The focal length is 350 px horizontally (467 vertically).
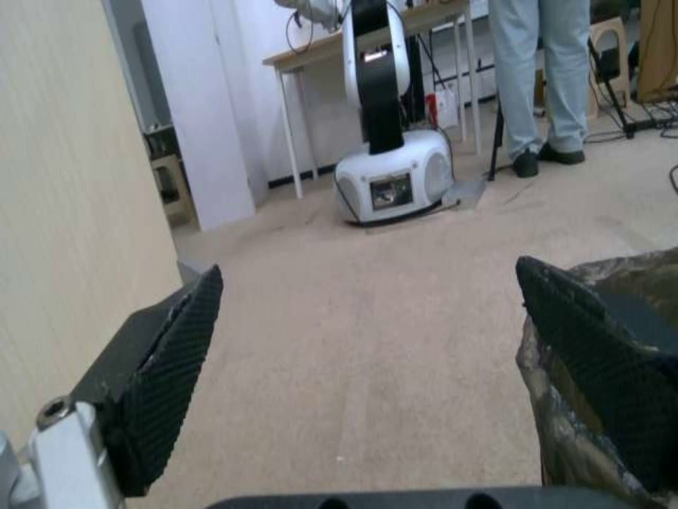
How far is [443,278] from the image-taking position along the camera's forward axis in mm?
940

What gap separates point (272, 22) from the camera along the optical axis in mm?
2489

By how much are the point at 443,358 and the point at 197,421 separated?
525 millimetres

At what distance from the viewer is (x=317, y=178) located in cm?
252.7

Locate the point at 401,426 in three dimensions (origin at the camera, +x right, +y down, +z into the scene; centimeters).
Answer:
(10.9, 21.4, 58.1)

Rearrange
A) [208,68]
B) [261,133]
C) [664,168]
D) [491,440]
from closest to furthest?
[491,440] < [664,168] < [208,68] < [261,133]

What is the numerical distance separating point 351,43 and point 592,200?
106.1 centimetres

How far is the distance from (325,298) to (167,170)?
2.186m

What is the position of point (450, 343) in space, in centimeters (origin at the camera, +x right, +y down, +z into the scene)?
(24.0, 13.4, 72.4)

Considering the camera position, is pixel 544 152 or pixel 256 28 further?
pixel 256 28

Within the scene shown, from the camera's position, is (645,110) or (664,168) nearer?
(664,168)

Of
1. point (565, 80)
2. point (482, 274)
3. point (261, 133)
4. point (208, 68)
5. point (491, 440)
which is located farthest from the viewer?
point (261, 133)

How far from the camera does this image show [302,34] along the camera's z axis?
90.63 inches

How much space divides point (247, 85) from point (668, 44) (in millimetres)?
2559

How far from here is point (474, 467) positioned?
1.588 ft

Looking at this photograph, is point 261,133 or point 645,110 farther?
point 261,133

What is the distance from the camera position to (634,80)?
1.917m

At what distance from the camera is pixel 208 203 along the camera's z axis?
240.3 cm

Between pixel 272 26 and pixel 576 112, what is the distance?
6.542ft

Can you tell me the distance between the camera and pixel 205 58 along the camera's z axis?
2.146 m

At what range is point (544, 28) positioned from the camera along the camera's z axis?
1.426 meters

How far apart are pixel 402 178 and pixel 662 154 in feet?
3.107

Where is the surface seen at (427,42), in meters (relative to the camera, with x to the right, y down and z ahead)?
(0.701, -1.264, 2.651)
